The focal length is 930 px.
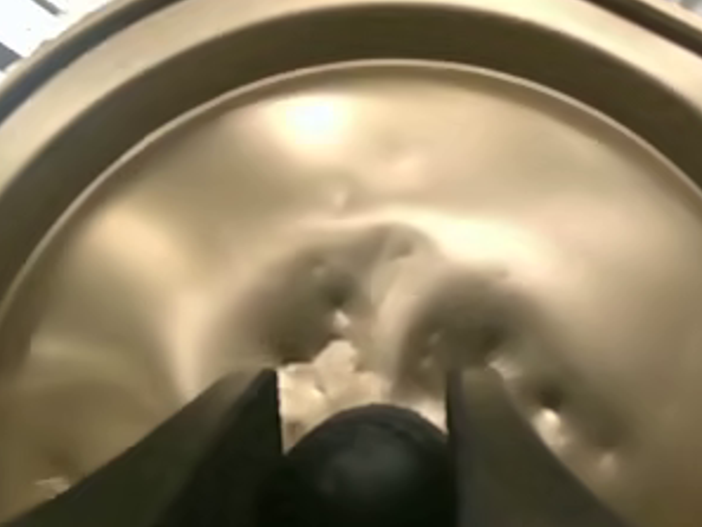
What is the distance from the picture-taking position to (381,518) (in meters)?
0.12

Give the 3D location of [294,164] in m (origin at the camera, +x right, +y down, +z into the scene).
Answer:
(-0.009, -0.016, 0.146)

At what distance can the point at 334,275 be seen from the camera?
0.466ft

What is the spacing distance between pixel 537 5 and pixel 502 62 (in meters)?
0.01

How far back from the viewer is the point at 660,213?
0.454 ft

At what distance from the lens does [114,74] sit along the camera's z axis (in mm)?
144

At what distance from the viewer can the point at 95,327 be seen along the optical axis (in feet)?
0.49

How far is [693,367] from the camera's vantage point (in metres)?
0.14

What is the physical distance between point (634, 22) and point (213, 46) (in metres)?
0.07

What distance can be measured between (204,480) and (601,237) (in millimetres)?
71

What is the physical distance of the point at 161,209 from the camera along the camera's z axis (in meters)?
0.15

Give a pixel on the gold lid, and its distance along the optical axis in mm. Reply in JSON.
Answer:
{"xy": [400, 301], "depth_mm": 140}

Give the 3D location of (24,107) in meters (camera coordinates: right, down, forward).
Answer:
(-0.050, -0.024, 0.146)

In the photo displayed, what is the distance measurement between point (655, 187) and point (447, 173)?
0.107 feet

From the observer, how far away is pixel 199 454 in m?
0.10
